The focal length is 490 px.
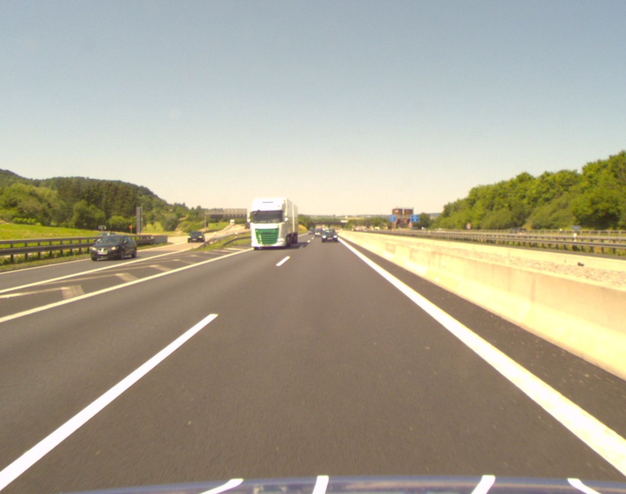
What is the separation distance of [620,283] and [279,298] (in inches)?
277

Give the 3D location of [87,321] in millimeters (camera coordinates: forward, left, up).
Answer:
(9441, 4264, -1402)

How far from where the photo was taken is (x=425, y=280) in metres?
13.7

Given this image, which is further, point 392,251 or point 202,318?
point 392,251

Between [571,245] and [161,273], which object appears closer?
[161,273]

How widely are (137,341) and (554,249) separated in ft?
113

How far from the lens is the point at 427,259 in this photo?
46.6 feet

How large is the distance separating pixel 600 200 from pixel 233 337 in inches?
2847

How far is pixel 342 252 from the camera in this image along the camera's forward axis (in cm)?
2929

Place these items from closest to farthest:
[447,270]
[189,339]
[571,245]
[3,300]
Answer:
[189,339] < [447,270] < [3,300] < [571,245]

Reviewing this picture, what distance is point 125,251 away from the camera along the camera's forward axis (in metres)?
28.1

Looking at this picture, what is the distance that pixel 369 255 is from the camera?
2656cm

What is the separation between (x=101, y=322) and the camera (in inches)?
371

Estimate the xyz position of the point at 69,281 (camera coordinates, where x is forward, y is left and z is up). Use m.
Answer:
(16.98, 8.30, -1.18)

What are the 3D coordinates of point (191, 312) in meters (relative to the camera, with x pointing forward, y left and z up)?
(10.09, 2.47, -1.33)

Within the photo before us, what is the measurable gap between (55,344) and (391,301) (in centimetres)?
648

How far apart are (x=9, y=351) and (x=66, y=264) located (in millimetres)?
20717

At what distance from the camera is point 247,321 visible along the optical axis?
8.98m

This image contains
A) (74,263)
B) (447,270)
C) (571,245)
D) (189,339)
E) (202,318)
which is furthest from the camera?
(571,245)

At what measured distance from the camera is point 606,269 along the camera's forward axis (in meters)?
9.49

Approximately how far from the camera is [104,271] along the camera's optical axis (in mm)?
21224

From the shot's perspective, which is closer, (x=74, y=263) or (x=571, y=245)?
(x=74, y=263)

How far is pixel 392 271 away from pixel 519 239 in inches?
1565
